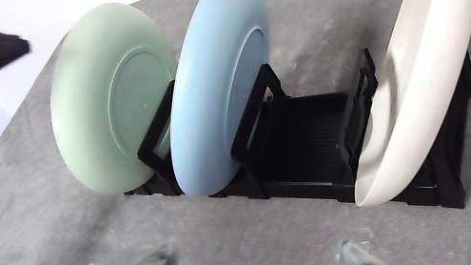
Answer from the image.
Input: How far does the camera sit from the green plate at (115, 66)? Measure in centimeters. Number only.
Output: 40.0
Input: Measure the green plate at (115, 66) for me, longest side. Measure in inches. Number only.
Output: 7.1
